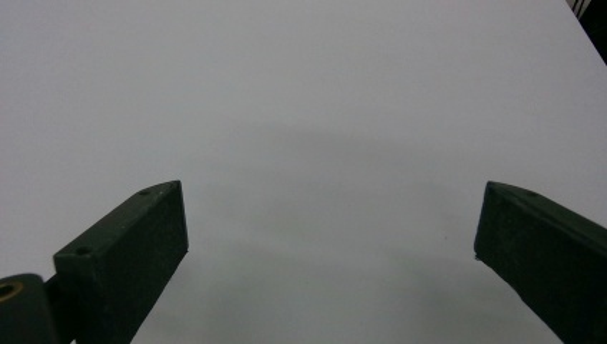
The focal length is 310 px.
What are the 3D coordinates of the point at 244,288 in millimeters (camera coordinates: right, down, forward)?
(-21, 41, 109)

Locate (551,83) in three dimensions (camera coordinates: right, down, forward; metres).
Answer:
(0.152, -0.054, 0.188)

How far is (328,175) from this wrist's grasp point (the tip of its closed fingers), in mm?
29

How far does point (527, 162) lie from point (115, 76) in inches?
8.90

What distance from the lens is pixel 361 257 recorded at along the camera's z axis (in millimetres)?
118

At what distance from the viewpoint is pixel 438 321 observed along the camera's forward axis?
104mm

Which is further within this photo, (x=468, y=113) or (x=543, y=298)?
(x=468, y=113)

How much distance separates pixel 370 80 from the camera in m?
0.185

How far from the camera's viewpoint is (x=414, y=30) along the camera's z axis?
0.731 ft

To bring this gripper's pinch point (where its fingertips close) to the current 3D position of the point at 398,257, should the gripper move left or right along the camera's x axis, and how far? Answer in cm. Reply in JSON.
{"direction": "right", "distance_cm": 2.8}

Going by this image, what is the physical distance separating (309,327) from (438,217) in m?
0.069

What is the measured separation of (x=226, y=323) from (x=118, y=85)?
0.483 feet

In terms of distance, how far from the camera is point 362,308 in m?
0.106

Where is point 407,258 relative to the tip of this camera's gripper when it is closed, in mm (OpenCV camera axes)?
(31, 26, 5)

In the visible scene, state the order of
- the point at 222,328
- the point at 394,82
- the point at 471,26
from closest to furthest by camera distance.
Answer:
1. the point at 222,328
2. the point at 394,82
3. the point at 471,26

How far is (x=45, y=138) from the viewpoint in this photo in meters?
0.150

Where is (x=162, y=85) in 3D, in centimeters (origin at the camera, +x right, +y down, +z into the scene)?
(-8.0, -4.9, 17.7)

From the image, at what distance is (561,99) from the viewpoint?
179 mm

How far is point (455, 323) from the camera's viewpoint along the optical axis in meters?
0.104

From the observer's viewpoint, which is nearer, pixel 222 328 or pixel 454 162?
pixel 222 328

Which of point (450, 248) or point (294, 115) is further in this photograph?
point (294, 115)

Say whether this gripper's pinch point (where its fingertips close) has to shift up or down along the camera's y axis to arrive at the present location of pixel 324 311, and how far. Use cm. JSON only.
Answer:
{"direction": "down", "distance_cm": 4.1}

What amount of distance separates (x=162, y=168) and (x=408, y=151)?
116 millimetres

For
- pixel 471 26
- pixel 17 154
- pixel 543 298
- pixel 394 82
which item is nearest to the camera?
pixel 543 298

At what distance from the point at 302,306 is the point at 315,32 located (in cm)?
18.2

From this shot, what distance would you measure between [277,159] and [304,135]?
0.021 metres

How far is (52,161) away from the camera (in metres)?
0.141
